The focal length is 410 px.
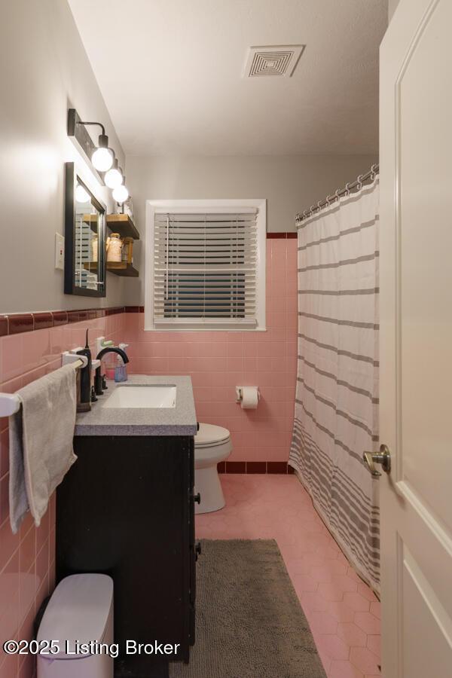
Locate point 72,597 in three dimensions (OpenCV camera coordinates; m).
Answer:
(-0.47, 0.80, 1.26)

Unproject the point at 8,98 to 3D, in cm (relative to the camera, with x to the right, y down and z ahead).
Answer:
(-57, -63, 108)

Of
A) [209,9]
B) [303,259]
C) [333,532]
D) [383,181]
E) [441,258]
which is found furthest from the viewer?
[303,259]

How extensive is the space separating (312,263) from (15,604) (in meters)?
2.41

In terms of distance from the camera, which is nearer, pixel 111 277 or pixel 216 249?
pixel 111 277

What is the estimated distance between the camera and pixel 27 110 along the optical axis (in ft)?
3.96

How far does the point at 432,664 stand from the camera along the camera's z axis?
0.79m

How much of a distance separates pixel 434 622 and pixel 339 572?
4.58 ft

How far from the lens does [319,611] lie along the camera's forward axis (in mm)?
1751

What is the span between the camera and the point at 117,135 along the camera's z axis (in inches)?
109

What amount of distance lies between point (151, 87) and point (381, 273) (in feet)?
6.07

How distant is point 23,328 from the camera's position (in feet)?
3.85

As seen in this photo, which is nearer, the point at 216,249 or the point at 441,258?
the point at 441,258

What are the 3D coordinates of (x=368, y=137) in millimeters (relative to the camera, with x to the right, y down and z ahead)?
(989, -1396, 2844)

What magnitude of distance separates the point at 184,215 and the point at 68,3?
5.24ft

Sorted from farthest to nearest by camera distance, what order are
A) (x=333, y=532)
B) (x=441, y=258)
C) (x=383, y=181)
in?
(x=333, y=532)
(x=383, y=181)
(x=441, y=258)

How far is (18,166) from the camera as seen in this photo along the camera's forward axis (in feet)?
3.76

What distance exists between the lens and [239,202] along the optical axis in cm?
313

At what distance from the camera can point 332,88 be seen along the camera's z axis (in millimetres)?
2248

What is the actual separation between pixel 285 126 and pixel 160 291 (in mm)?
1445

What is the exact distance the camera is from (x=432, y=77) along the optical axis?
2.57 feet

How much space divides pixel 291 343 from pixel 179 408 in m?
1.75

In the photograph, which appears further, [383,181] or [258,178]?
[258,178]
